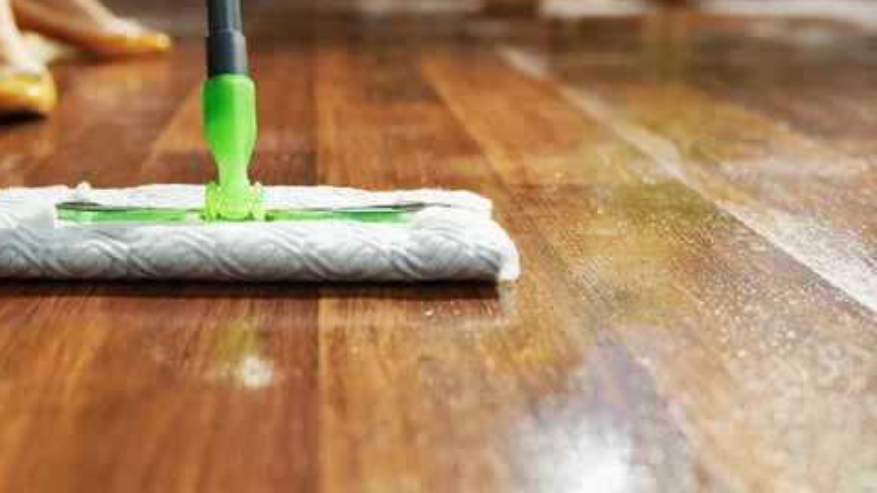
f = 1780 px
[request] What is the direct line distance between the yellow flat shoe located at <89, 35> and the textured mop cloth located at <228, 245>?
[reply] Best guess: 84.3 cm.
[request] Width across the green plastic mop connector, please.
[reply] Something like 2.4 cm.
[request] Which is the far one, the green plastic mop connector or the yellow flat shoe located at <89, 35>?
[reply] The yellow flat shoe is the farther one.
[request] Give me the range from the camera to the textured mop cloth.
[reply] Approximately 91.8 cm.
